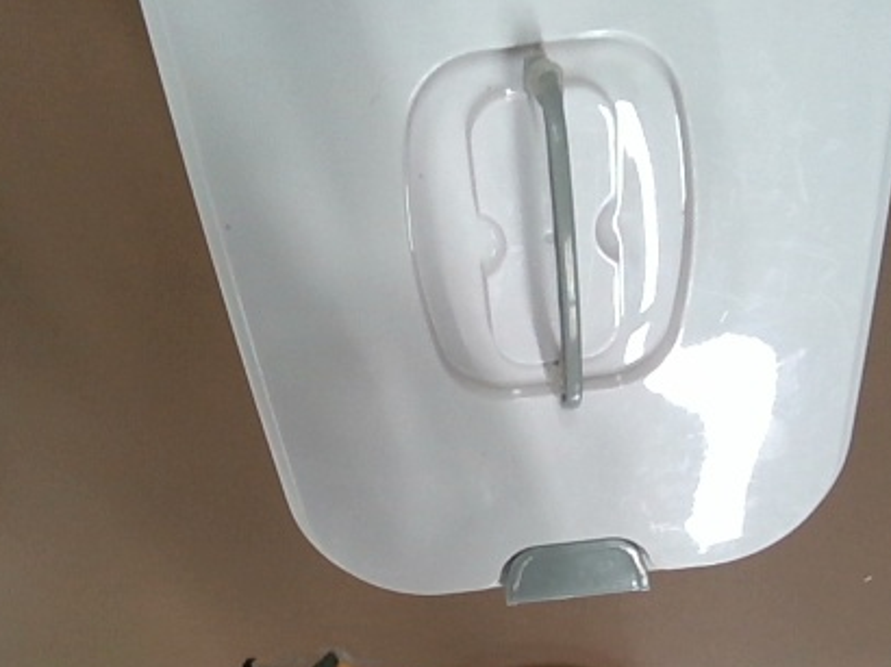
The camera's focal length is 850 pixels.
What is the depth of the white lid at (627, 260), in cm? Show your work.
Physical size: about 23.6 cm
Endpoints: (214, 260), (879, 260)
Size in the image = 879 - 214 = 665 px
Depth = focal length * physical size / size in the image = 850 * 23.6 / 665 = 30.2 cm
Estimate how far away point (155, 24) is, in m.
0.254
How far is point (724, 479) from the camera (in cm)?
34.9
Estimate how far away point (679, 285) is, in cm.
30.4
